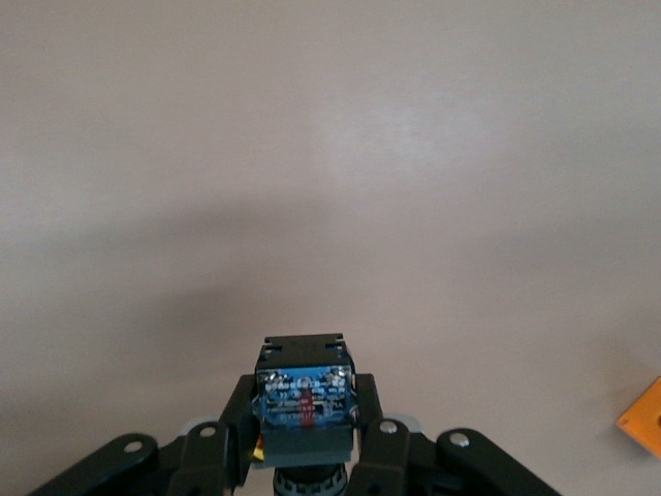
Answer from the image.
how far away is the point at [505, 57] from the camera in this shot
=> 35.5 centimetres
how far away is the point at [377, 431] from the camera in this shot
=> 11.4 centimetres
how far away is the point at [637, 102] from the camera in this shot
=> 36.9 centimetres
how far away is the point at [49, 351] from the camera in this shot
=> 37.8 centimetres
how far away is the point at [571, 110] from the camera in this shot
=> 36.7 centimetres
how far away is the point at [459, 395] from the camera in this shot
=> 41.1 centimetres
